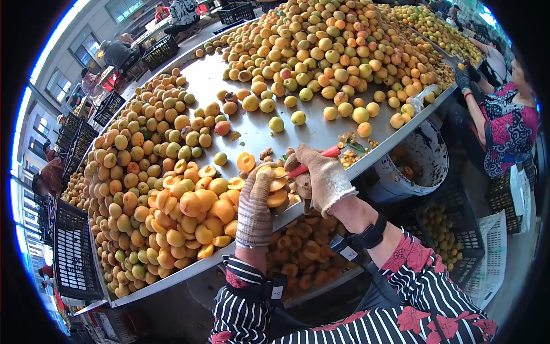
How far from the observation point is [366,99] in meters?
0.50

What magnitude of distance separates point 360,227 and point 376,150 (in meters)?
0.21

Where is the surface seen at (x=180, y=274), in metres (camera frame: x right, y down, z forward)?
(-0.250, 0.242, 0.339)

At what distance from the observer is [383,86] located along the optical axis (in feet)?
1.63

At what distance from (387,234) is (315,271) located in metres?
0.33

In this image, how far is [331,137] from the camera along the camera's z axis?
47.5cm

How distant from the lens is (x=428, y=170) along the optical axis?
0.56 meters

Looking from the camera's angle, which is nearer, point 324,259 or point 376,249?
point 376,249

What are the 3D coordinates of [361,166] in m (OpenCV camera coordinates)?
(0.184, -0.025, 0.367)

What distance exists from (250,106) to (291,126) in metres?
0.14

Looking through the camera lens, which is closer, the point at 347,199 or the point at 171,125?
the point at 347,199

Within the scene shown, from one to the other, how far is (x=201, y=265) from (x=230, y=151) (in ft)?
1.09

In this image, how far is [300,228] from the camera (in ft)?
1.74

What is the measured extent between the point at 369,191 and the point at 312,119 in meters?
0.44

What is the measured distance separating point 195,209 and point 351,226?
305mm

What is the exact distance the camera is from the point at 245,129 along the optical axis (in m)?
0.52

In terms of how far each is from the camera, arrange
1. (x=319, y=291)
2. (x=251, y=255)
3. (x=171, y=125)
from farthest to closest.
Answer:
(x=171, y=125)
(x=319, y=291)
(x=251, y=255)

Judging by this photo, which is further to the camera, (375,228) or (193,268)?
(193,268)

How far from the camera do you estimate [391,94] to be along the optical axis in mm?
458

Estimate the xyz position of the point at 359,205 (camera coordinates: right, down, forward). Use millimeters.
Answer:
(123, 43, 250)

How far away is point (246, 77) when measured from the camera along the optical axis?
22.02 inches

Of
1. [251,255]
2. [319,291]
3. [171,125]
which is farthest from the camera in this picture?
[171,125]

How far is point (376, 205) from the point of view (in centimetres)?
74.9
